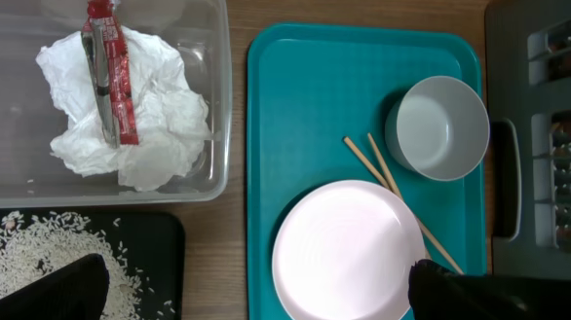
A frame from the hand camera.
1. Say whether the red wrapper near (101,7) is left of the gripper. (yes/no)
Yes.
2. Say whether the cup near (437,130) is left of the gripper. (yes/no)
No.
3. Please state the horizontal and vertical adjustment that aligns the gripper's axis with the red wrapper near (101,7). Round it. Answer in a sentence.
The alignment correction needed for the red wrapper near (101,7) in the gripper's own frame is 13 centimeters to the left and 7 centimeters up.
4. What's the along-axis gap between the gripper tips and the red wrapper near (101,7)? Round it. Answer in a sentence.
The gripper's remaining advance to be level with the red wrapper near (101,7) is 21 centimeters.
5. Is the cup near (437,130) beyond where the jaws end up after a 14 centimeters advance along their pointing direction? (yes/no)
Yes.
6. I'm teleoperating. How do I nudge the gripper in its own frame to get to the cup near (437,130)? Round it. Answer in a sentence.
The hand-frame displacement from the fingertips to the cup near (437,130) is 23 centimeters to the right, 7 centimeters down and 31 centimeters forward.
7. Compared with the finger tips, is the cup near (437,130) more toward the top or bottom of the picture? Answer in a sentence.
The cup near (437,130) is closer to the top edge than the finger tips.
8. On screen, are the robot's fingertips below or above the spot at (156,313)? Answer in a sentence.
The robot's fingertips appear above the spot at (156,313) in the picture.
